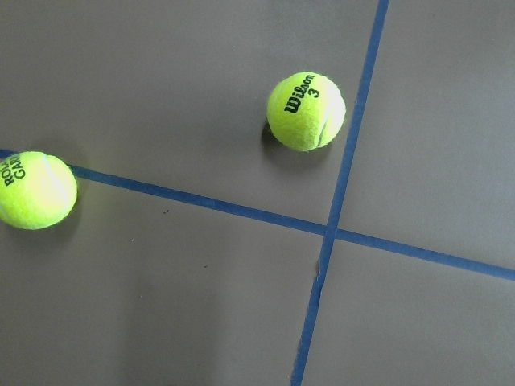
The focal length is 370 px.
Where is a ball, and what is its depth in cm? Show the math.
Location: (38, 184)
Endpoints: (38, 152), (38, 228)
Apparent span = 228 - 152 = 76 px
Actual span ≈ 6.5 cm
Depth = focal length × actual span / apparent span = 370 × 6.5 / 76 = 31.6 cm
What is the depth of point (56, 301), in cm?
35.5
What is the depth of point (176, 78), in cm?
36.9
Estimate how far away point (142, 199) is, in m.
0.362
